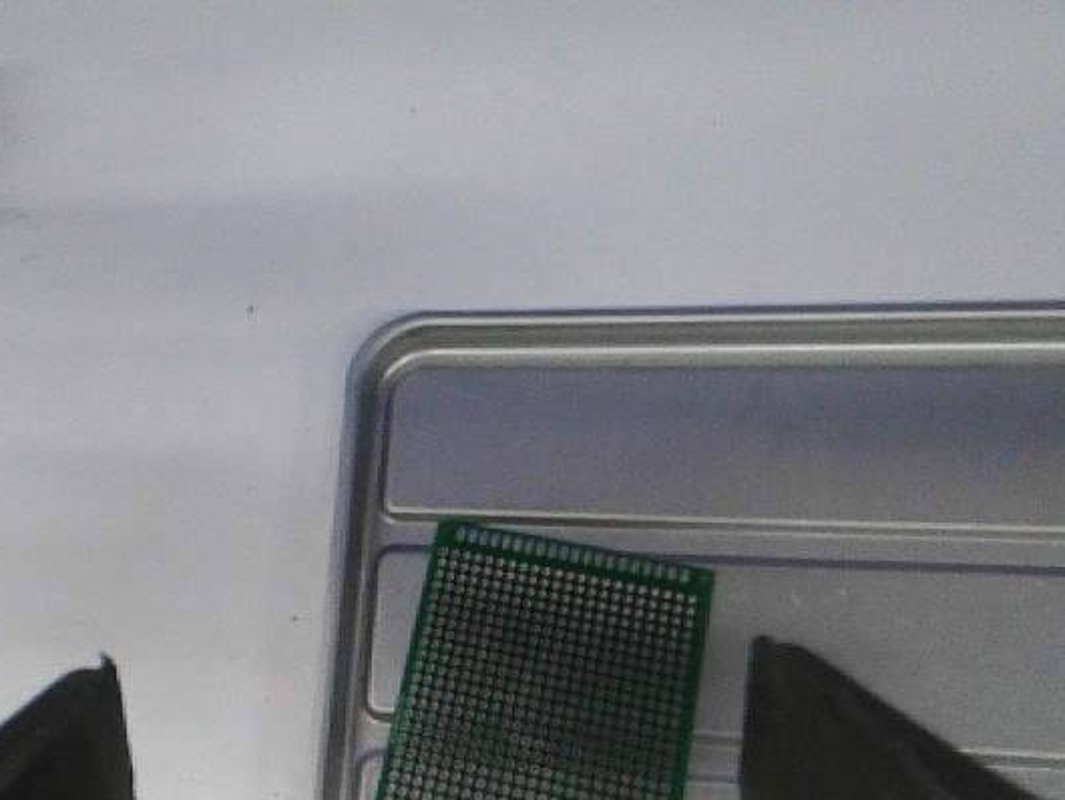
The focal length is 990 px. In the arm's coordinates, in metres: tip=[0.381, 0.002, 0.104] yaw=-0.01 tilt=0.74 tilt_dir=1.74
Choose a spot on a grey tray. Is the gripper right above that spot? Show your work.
Grey tray: pixel (857, 461)
Where the gripper would land: (516, 777)
Error right in the picture: about 0.076 m
Error up in the picture: about 0.063 m
Picture right, in the arm's axes = (cos(yaw), sin(yaw)) = (cos(-0.01), sin(-0.01)) = (1.000, -0.010)
Picture up, in the arm's axes = (-sin(yaw), cos(yaw)) = (0.010, 1.000)
Move = error right * picture right + error up * picture up = 0.076 * (1.000, -0.010) + 0.063 * (0.010, 1.000) = (0.077, 0.062) m
Target = tip + move = (0.381, 0.002) + (0.077, 0.062) = (0.458, 0.064) m
Length of the move = sqrt(0.077^2 + 0.062^2) = 0.099 m
Lined up (within 0.02 m)? 0.099 >= 0.02, so no
